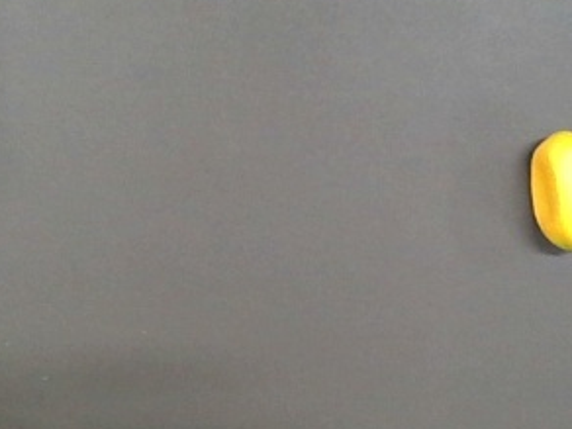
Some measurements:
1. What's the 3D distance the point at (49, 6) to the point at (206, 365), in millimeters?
278 mm
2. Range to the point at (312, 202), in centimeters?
54.3 cm
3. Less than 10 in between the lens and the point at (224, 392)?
No
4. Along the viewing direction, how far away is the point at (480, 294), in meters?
0.548 m
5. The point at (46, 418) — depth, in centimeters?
56.8 cm
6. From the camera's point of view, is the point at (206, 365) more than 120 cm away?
No
